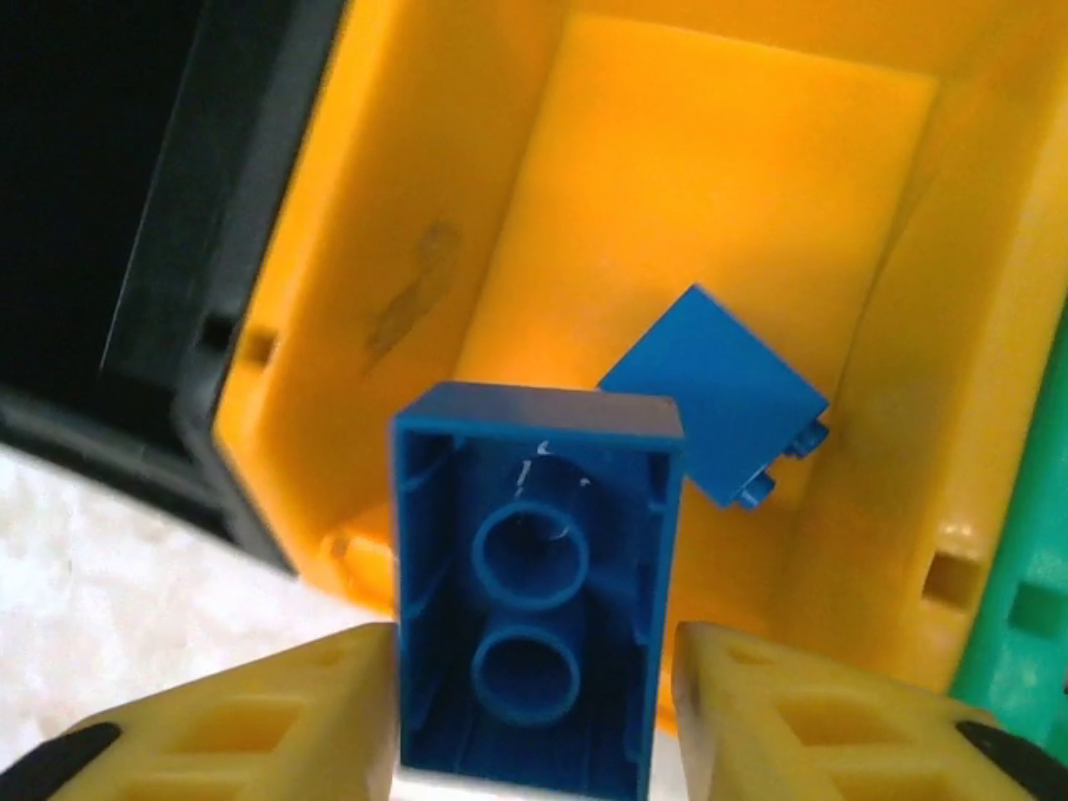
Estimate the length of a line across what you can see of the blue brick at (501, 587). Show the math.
Physical size ≈ 3.2 cm
Endpoints: (397, 578), (667, 602)
Size in the image = √((667 - 397)² + (602 - 578)²) = 271 px
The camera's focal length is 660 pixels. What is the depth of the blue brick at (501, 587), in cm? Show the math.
Distance = focal length · physical size / size in the image = 660 · 3.2 / 271 = 7.8 cm
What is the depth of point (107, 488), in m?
0.177
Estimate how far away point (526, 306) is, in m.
0.182
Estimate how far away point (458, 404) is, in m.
0.083
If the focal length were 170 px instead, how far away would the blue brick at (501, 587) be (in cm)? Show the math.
Distance = focal length · physical size / size in the image = 170 · 3.2 / 271 = 2.0 cm
